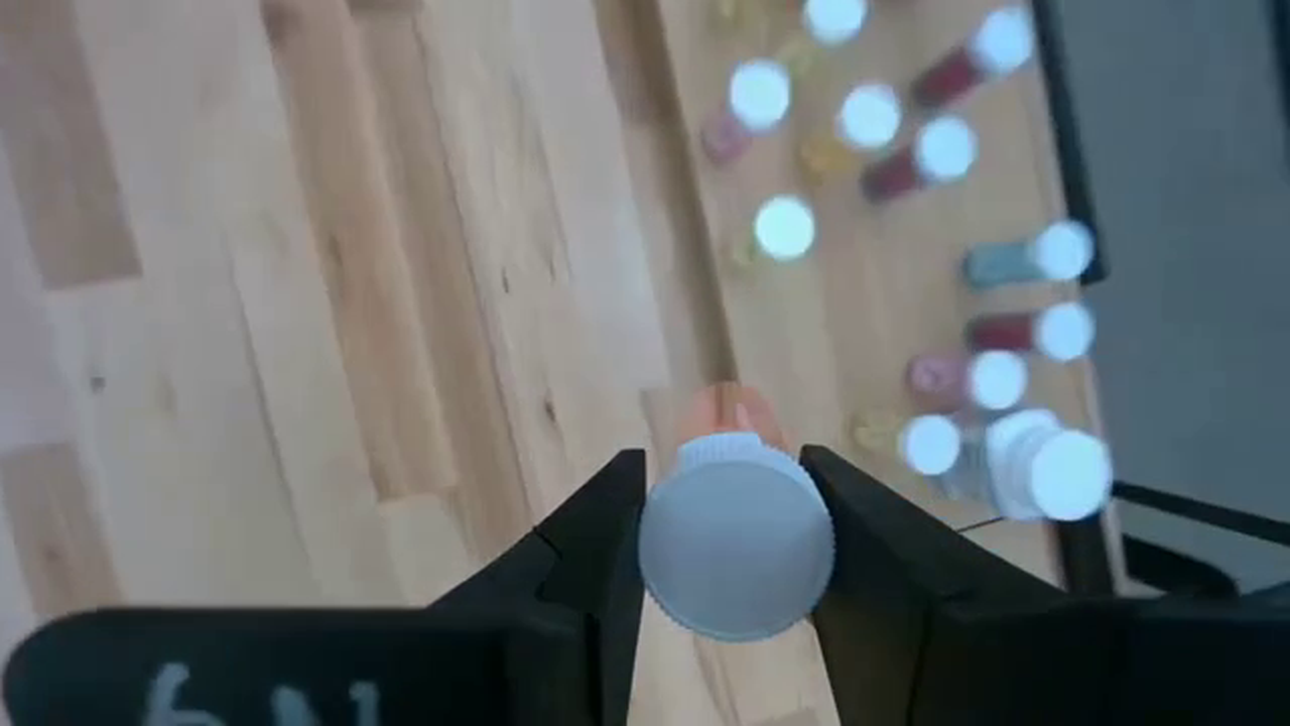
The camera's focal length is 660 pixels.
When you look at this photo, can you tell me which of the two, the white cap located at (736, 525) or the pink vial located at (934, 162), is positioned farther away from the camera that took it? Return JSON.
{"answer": "pink vial"}
